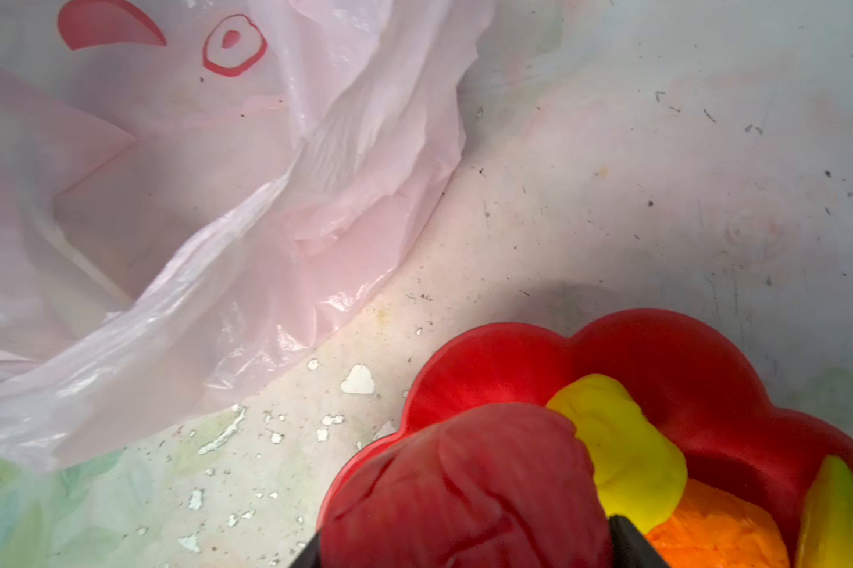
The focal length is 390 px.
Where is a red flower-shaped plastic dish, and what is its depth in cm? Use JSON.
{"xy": [754, 447], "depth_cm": 17.7}
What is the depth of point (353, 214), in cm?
19.0
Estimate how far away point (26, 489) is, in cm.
26.4
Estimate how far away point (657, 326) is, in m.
0.174
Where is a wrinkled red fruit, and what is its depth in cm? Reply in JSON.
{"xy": [467, 549], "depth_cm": 6.8}
